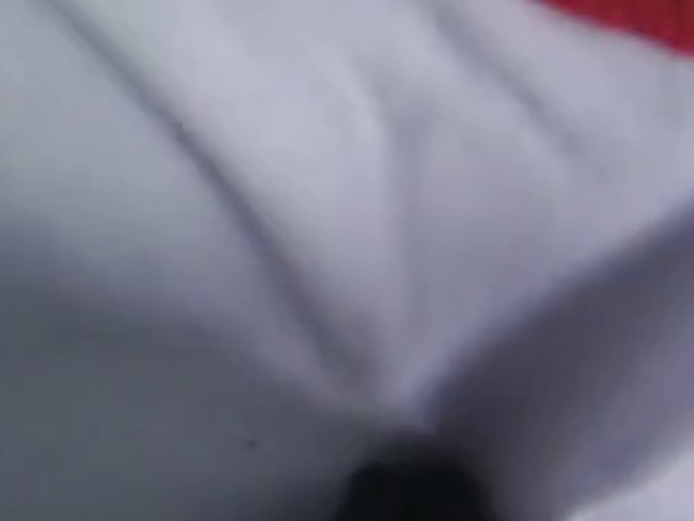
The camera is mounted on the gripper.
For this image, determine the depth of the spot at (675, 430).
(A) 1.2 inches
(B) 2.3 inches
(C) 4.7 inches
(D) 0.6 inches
C

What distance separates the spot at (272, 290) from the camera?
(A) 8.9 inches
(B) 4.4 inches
B

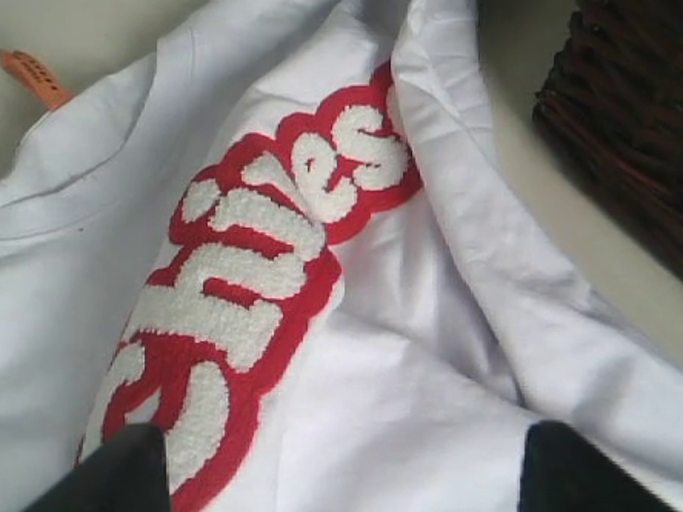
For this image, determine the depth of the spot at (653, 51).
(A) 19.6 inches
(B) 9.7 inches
B

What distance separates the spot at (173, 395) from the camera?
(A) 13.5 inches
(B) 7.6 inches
B

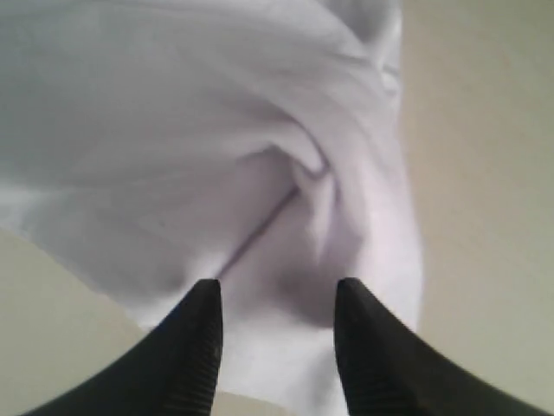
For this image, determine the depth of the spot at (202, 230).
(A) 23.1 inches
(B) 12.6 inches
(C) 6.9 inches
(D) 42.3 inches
C

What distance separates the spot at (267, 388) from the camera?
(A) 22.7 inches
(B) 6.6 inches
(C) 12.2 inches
B

